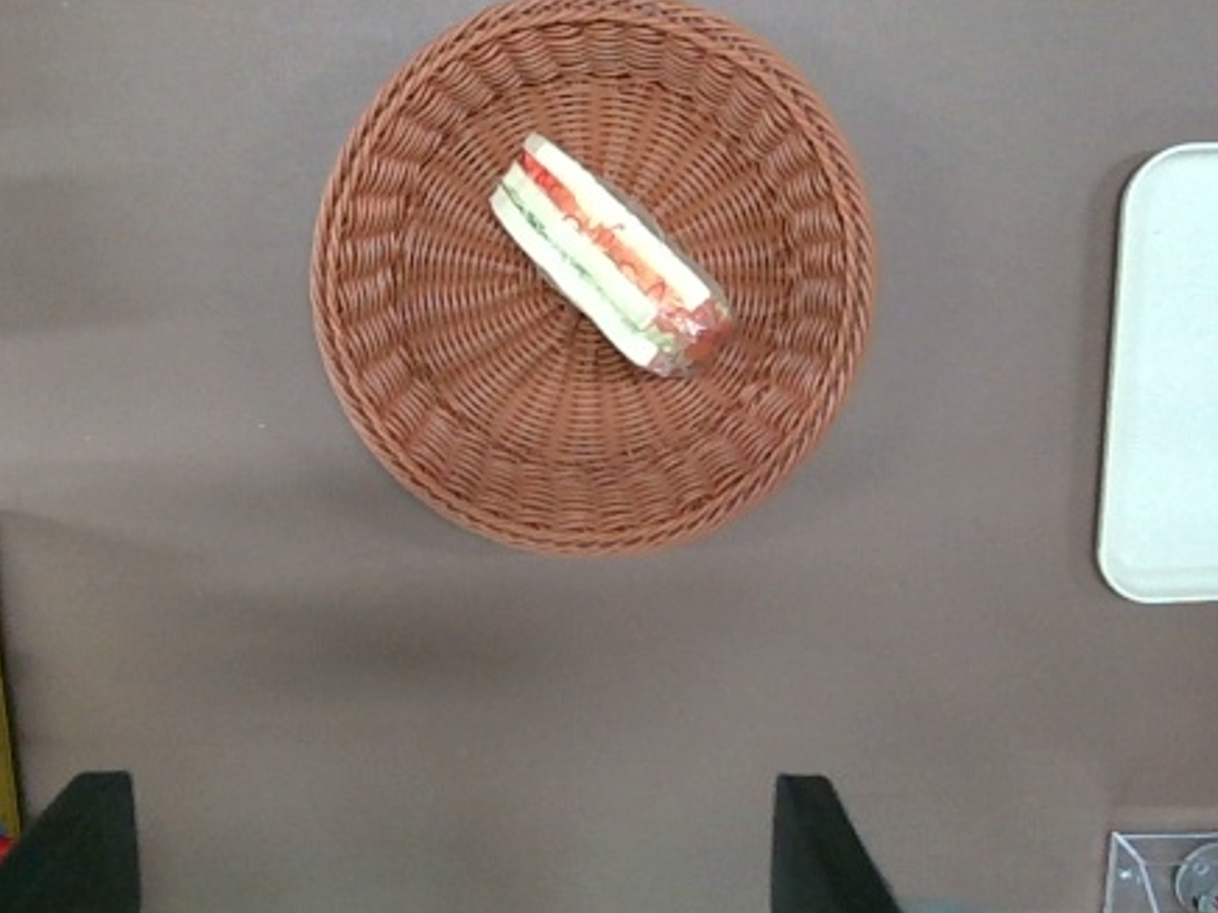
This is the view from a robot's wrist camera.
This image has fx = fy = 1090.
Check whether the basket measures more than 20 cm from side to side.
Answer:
yes
